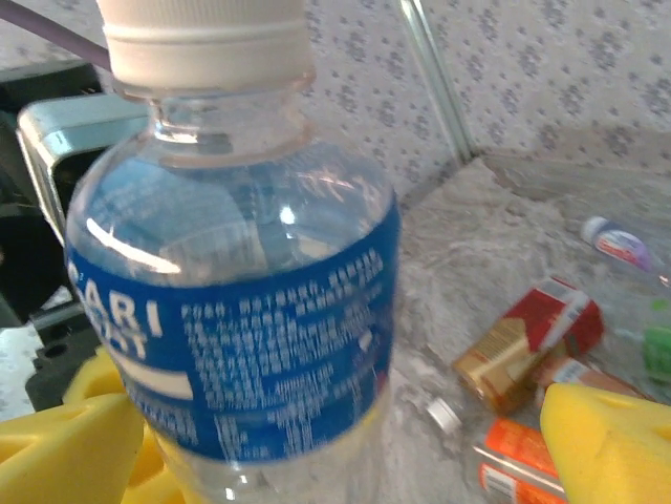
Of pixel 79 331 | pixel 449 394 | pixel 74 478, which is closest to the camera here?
pixel 74 478

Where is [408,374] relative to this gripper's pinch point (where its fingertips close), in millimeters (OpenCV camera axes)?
(84, 109, 392)

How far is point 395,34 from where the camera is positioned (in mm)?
730

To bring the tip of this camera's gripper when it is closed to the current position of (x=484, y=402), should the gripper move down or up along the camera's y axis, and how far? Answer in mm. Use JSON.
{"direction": "down", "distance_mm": 101}

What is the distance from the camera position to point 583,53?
21.07 inches

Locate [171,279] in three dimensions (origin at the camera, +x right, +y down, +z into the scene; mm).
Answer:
(-25, 4, 61)

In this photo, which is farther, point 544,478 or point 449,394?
point 449,394

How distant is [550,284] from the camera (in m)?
0.400

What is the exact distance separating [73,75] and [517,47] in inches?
24.76

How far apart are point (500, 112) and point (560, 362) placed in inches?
20.86

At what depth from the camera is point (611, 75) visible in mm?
523

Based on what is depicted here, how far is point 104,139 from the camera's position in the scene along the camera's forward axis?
10.6cm

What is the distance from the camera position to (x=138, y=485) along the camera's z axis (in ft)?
0.336

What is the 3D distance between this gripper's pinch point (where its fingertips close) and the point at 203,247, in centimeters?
5.2

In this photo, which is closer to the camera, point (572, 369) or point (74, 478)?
point (74, 478)

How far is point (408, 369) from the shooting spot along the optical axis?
1.614 ft

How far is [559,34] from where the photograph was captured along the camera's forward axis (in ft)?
1.790

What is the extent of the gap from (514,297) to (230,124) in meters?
0.491

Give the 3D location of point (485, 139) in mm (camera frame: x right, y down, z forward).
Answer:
(294, -223, 805)

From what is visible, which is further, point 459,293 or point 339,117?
point 339,117

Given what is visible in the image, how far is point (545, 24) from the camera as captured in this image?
554mm

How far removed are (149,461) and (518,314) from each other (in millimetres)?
361

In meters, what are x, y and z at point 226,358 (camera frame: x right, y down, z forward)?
(-0.018, 0.017, 0.066)

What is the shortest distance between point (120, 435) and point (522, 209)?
630mm

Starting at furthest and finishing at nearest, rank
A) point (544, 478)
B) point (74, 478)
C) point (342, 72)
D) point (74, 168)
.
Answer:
point (342, 72), point (544, 478), point (74, 168), point (74, 478)

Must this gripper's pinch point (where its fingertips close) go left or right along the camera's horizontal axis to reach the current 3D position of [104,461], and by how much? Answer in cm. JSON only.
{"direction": "left", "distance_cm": 4.7}

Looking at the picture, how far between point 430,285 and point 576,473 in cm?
51.4
